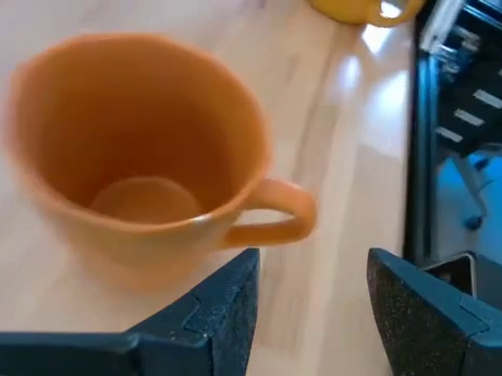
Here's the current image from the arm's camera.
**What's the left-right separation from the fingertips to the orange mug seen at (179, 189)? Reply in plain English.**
Roughly 6.6 cm to the left.

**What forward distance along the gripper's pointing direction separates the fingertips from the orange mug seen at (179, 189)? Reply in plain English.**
The orange mug seen at (179, 189) is 9.0 cm ahead.

